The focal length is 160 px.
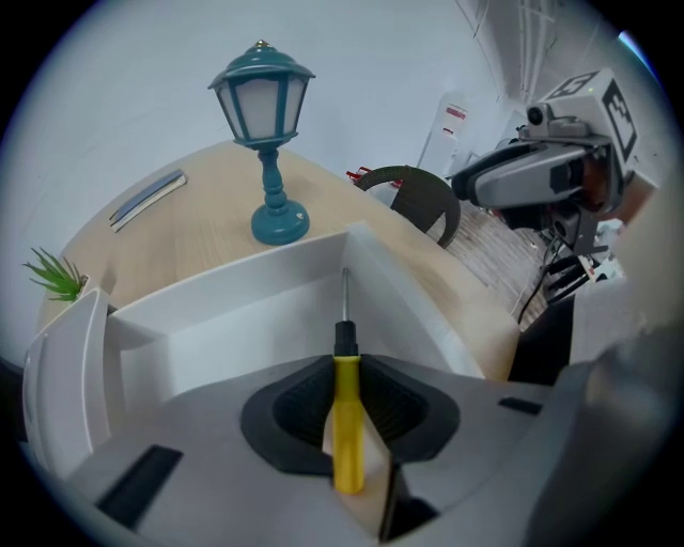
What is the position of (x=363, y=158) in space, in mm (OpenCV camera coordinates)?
(145, -848, 1018)

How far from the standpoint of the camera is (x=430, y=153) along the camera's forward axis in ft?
4.50

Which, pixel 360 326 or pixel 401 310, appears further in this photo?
pixel 360 326

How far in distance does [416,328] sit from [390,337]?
32 millimetres

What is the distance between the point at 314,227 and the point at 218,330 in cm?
16.0

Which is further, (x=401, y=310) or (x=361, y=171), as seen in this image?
(x=361, y=171)

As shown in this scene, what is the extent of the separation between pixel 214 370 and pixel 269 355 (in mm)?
47

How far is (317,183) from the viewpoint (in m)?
0.27

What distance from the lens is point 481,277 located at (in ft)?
4.32

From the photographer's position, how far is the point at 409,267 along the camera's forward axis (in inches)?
7.44

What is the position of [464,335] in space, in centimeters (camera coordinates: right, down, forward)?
(13.1, 6.7, 14.6)

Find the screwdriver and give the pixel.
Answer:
(346,418)

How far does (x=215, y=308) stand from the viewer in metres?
0.10

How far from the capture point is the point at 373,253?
0.341ft

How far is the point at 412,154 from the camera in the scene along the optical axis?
1331mm

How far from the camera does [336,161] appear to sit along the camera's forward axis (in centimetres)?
89.3

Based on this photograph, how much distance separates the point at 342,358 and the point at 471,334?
15.0 centimetres
